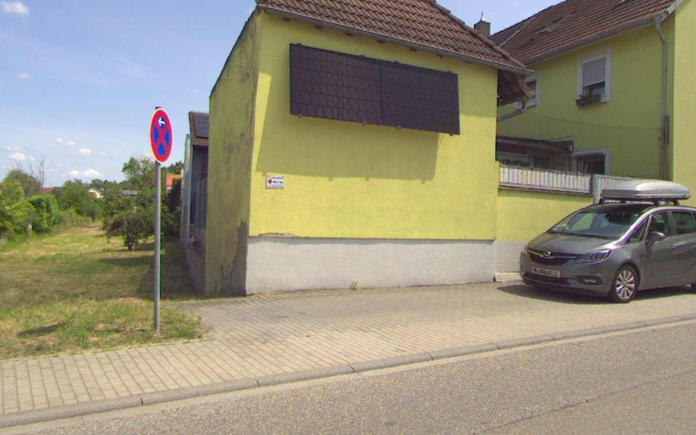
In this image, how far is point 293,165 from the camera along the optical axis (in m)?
9.22

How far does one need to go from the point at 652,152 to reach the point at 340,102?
9.45 m

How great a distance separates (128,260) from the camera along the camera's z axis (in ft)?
104

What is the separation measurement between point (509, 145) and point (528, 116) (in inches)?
99.7

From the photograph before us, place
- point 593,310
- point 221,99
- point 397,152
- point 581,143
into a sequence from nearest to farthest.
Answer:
point 593,310 < point 397,152 < point 221,99 < point 581,143

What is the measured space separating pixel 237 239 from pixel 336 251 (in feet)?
5.52

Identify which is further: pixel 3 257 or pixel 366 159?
pixel 3 257

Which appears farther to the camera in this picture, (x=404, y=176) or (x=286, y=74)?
(x=404, y=176)

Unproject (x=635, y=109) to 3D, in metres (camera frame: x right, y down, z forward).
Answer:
(7.53, -2.73, 15.16)

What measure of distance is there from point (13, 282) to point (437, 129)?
21.4 metres

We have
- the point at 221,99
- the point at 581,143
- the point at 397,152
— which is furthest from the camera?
the point at 581,143

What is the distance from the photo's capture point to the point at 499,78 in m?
11.9

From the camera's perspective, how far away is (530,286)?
10.5 metres

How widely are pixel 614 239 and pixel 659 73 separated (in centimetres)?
667

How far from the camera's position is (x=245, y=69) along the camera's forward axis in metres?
9.40

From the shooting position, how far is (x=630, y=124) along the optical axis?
15268 mm

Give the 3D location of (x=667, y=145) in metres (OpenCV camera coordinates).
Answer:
(7.87, -1.72, 14.31)

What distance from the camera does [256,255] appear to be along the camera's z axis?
352 inches

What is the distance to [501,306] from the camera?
8.53 metres

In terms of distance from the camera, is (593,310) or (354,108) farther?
(354,108)

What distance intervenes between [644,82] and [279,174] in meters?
10.8

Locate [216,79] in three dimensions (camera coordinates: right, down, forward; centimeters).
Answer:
(-324, -326, 1361)

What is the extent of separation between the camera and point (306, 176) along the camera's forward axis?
9325 mm
